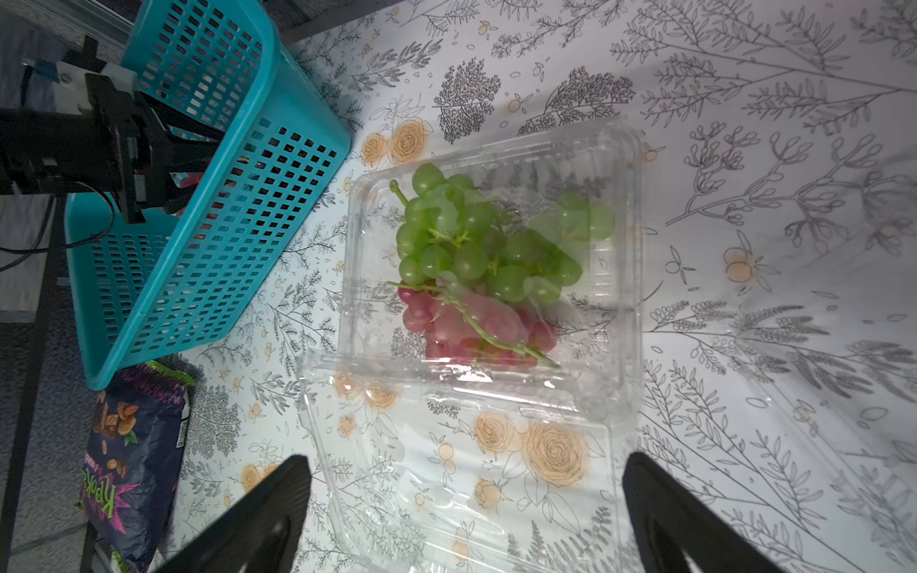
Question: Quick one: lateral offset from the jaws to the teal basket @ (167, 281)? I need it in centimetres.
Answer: 23.9 centimetres left.

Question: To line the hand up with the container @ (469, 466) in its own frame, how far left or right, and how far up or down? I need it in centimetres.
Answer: 0.4 centimetres right, then 12.0 centimetres down.

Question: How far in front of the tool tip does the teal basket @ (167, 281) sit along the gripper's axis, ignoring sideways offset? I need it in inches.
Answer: 6.6 inches.

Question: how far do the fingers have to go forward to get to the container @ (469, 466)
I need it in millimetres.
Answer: 89 millimetres.

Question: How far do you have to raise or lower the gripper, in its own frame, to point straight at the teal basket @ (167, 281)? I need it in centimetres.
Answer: 2.2 centimetres down.

